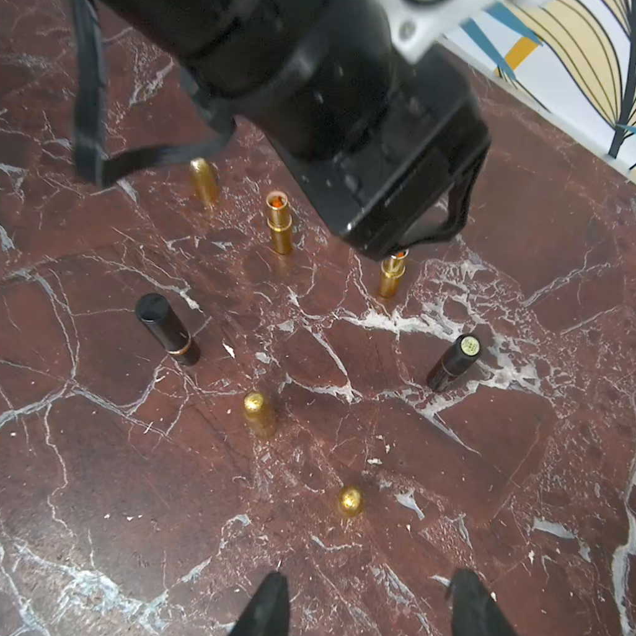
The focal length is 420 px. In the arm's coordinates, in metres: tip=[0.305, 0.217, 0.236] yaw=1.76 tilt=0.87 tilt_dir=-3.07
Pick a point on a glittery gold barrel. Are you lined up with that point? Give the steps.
Glittery gold barrel: at (277, 200)
Spot straight below the gripper: (324, 558)
Error right in the image ~ -0.053 m
Error up in the image ~ 0.241 m
Image right, in the arm's axes = (cos(yaw), sin(yaw)) = (cos(1.76), sin(1.76)) = (-0.188, 0.982)
Image up, in the arm's axes = (-sin(yaw), cos(yaw)) = (-0.982, -0.188)
Move = error right * image right + error up * image up = -0.053 * (-0.188, 0.982) + 0.241 * (-0.982, -0.188) = (-0.227, -0.097) m
New position = tip + move = (0.305, 0.217) + (-0.227, -0.097) = (0.078, 0.120) m
Length of the move = sqrt((-0.227)**2 + (-0.097)**2) = 0.247 m
Lined up (within 0.02 m)? 0.247 >= 0.02, so no
